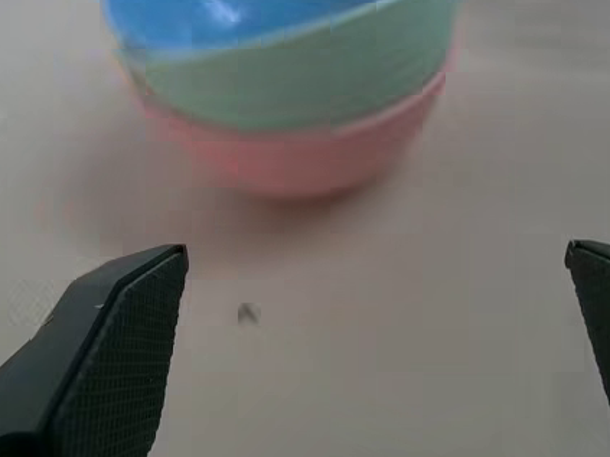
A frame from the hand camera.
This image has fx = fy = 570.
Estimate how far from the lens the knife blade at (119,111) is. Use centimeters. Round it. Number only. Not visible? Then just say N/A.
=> N/A
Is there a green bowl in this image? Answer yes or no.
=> yes
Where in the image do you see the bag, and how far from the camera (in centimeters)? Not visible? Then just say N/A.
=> N/A
